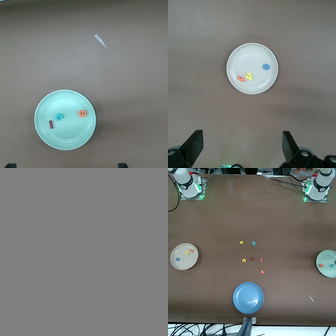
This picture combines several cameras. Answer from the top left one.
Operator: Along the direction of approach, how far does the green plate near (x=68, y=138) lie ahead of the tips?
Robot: 405 mm
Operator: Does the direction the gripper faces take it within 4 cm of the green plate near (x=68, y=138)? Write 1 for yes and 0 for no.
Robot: 0
